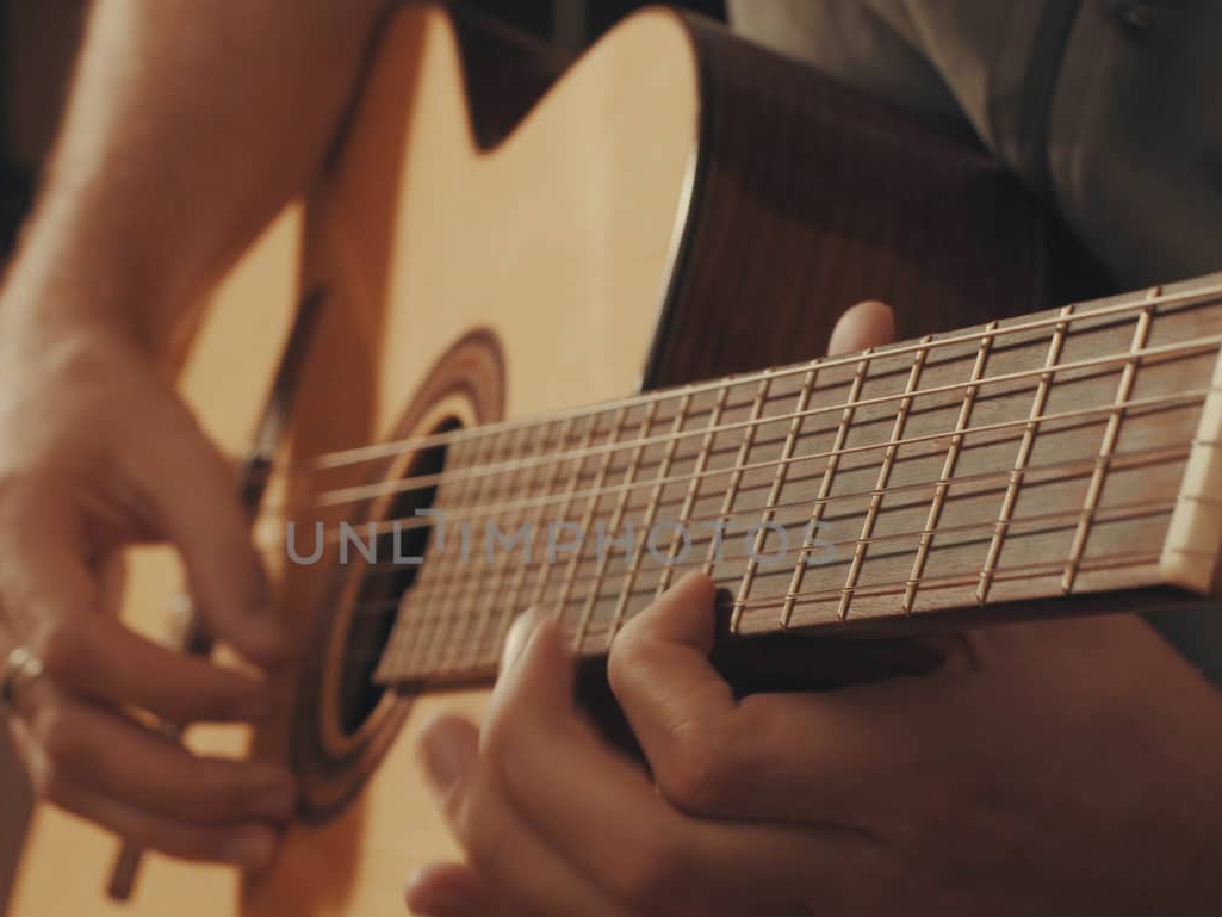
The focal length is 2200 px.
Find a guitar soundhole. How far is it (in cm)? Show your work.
Pixel: (385, 589)
Opposite edges: (340, 733), (447, 421)
Apparent size = √((447 - 340)² + (733 - 421)²) = 330 px
Real size ≈ 9.5 cm
Depth = focal length × real size / apparent size = 2200 × 9.5 / 330 = 63.3 cm
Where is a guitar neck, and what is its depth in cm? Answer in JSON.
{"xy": [853, 485], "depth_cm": 42.0}
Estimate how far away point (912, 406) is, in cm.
41.5
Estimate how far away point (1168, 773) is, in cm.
43.6
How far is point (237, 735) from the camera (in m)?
0.68
